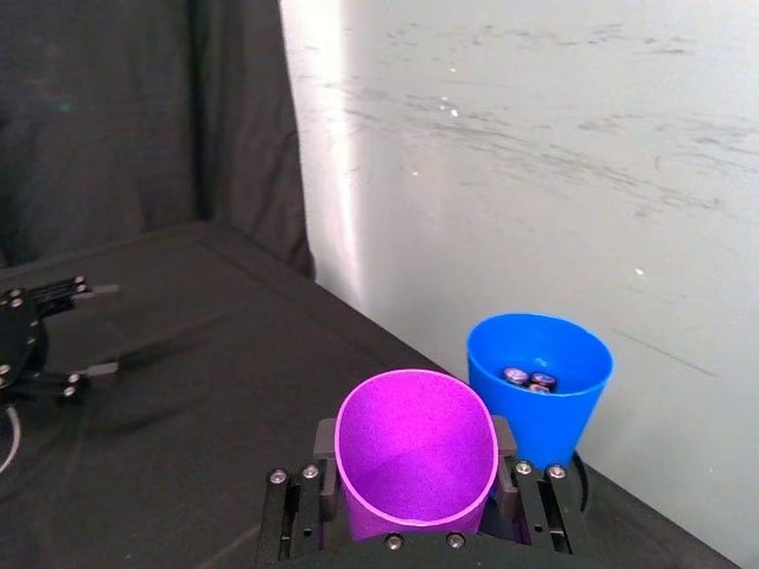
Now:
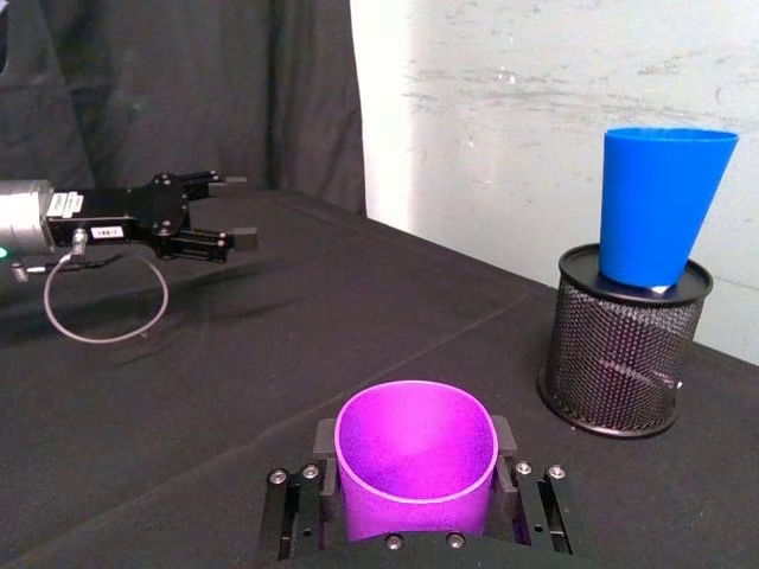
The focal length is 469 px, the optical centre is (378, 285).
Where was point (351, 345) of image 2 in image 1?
[232, 481]
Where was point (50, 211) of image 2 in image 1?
out of view
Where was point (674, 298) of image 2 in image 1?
hidden
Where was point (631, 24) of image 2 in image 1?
[572, 73]
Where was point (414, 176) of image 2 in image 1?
[361, 196]
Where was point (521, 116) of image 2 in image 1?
[463, 153]
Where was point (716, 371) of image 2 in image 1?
[616, 528]
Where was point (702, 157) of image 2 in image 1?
[562, 410]
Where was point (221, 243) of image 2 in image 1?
[69, 391]
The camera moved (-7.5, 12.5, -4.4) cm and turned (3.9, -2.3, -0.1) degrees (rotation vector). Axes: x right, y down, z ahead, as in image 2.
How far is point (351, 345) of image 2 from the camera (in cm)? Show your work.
Same point in image 1: (232, 481)
Lens distortion: small
Without the rotation = (232, 481) rotated by (-3.9, 2.3, 0.1) degrees = (248, 517)
Disparity in y = 517 - 345 = 172 px
Pixels from centre = 517 - 285 = 232 px
Depth = (focal length * move down - pixels from centre * move ahead) / disparity = (469 * 12.5 - 232 * (-4.4)) / 172 = (5862.5 - (-1020.8)) / 172 = 6883.3 / 172 = 40.0 cm
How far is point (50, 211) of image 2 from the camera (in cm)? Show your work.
Same point in image 1: out of view, so can't triangulate
Depth by eye ≈ 34.3 cm
